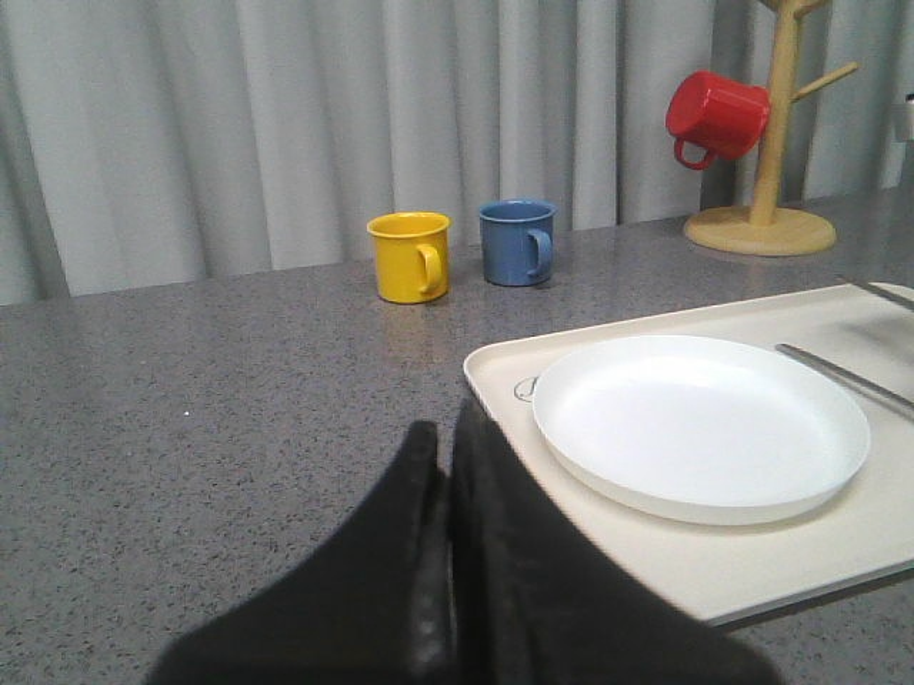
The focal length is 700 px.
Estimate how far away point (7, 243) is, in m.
0.677
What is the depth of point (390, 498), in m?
0.088
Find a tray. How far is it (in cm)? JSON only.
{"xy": [687, 572], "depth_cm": 31.7}
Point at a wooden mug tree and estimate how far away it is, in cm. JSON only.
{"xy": [766, 186], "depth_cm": 74.4}
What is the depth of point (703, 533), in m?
0.339
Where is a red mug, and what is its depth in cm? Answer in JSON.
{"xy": [713, 119], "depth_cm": 67.3}
